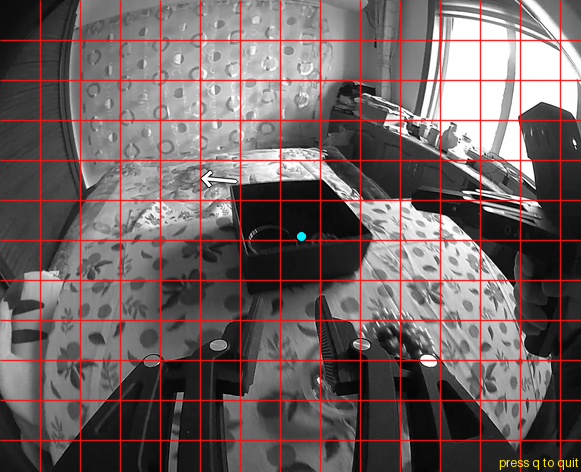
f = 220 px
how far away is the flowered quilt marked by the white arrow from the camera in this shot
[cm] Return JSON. {"answer_cm": 96.7}
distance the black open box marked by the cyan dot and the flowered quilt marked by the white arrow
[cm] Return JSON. {"answer_cm": 86.2}
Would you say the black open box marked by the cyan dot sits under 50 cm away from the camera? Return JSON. {"answer": true}
